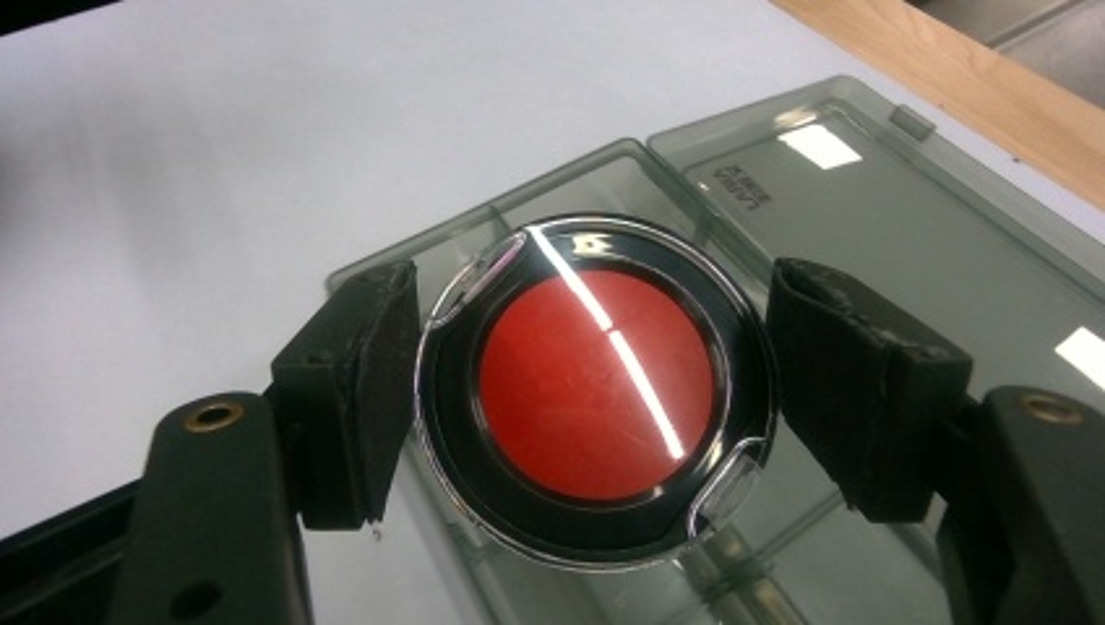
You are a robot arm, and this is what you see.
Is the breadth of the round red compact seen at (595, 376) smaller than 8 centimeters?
yep
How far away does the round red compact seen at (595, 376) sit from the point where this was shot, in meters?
0.084 meters
